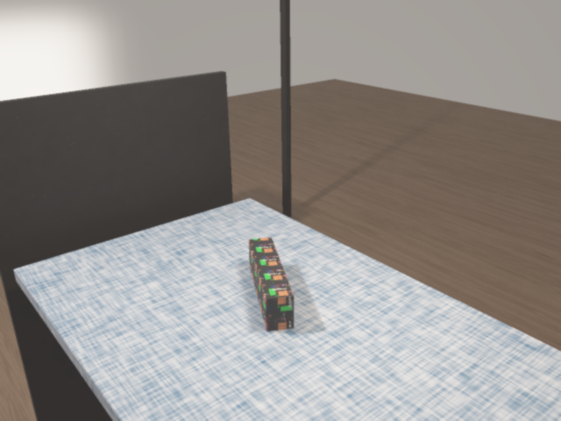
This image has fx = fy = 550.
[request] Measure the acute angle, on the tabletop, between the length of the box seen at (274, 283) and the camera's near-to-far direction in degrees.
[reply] 10
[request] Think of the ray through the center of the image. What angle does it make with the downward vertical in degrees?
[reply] 67
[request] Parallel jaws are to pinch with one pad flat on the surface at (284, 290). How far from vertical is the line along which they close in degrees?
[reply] 0
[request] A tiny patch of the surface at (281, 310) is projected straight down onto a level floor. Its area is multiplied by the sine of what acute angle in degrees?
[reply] 0
